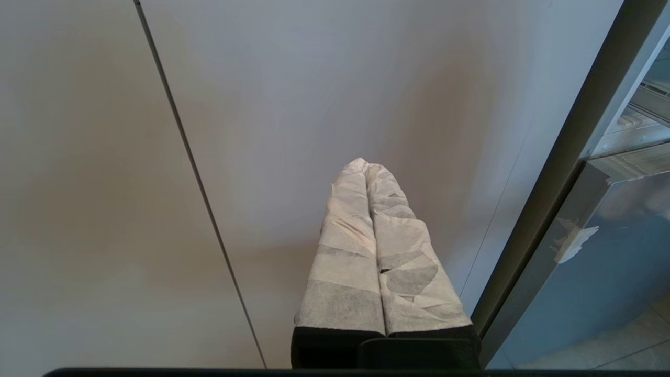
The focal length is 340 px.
Query: Report the point-to-point distance between the beige cabinet door at (325, 105) and pixel (392, 88).
Result: Somewhere around 0.079 m.
Query: Order pixel (613, 335) and the beige cabinet door at (325, 105) by distance to the camera: which is closest?
Result: Pretty sure it's the beige cabinet door at (325, 105).
Query: Tell me how far it is between pixel (215, 36) and pixel (613, 335).
Result: About 1.460 m apart.
Query: I'd like to know the distance between pixel (609, 309) and pixel (194, 299).
Result: I get 1.069 m.
Query: farther from camera: pixel (28, 339) or pixel (609, 309)?
Result: pixel (609, 309)
Query: How much distance separates the camera from pixel (479, 50)?
Result: About 0.387 m from the camera.
